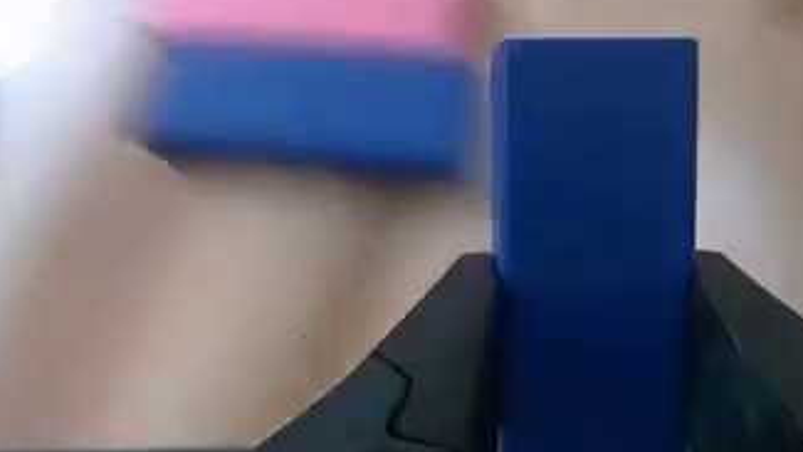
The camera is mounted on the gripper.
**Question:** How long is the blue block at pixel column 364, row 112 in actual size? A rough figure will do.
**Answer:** 3 inches

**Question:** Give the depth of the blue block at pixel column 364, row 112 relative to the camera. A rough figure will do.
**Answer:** 6 inches

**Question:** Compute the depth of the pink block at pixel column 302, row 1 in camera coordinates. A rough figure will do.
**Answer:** 7 inches

